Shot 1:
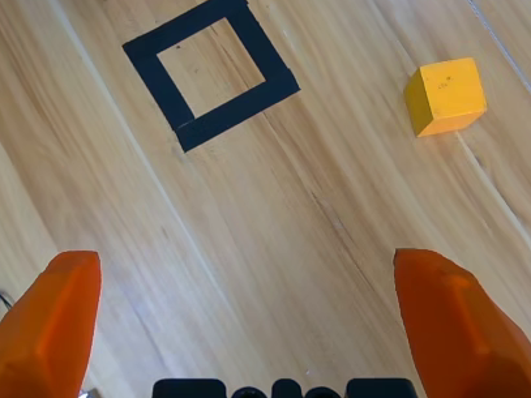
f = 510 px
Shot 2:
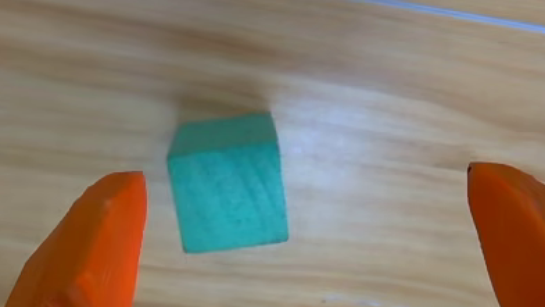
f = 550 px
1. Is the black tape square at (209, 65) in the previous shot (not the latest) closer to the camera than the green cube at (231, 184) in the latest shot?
no
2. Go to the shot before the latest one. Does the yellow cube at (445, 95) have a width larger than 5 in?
no
